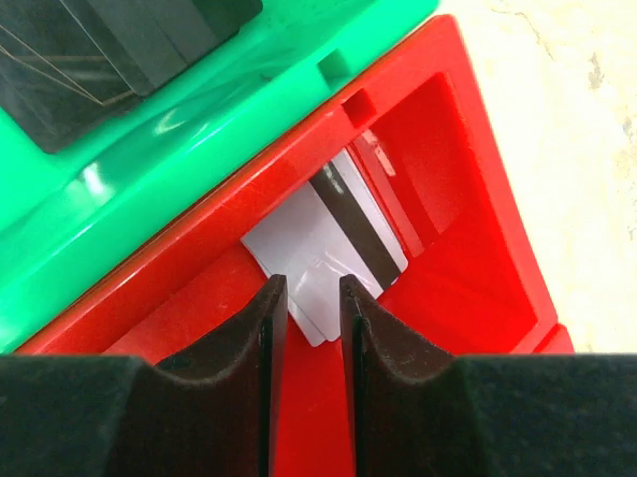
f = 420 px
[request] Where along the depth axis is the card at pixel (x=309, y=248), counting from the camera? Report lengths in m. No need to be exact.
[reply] Approximately 0.18 meters.
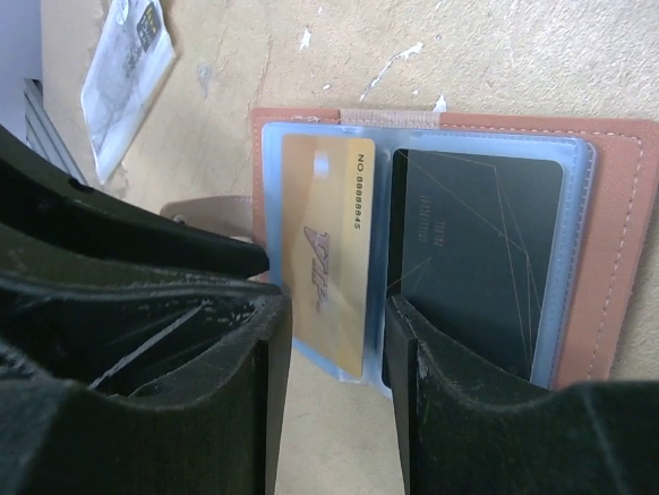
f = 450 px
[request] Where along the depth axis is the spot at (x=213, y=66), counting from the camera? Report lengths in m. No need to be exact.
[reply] Approximately 0.23 meters.
